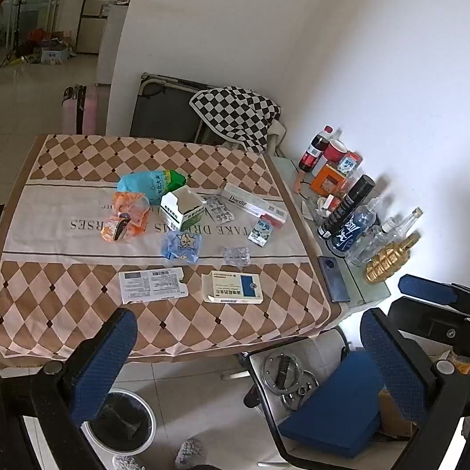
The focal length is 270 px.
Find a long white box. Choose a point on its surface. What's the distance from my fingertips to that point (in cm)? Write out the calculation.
Where the fingertips would meet: pixel (247, 301), depth ≈ 13.1 cm
Long white box: pixel (254, 205), depth ≈ 83.3 cm
Ahead = object depth - fingertip depth = 83.3 - 13.1 = 70.2 cm
Right of the fingertips ≈ 2.2 cm
Down from the fingertips ≈ -11.4 cm
Distance = sqrt(ahead^2 + right^2 + down^2) = sqrt(70.2^2 + 2.2^2 + (-11.4)^2) = 71.2 cm
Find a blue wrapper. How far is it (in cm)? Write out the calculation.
Location: (181, 247)
Opposite edges: (162, 243), (200, 249)
Span in pixels = sqrt((200 - 162)^2 + (249 - 243)^2) = 38 px
Actual span ≈ 9.2 cm
Distance = focal length * actual span / span in pixels = 270 * 9.2 / 38 = 65.4 cm
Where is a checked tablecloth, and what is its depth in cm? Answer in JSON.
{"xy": [77, 284], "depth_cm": 48.0}
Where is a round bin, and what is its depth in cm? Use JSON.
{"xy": [124, 419], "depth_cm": 76.9}
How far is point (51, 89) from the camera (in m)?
2.002
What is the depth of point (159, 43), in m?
1.128
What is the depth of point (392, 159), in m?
0.846
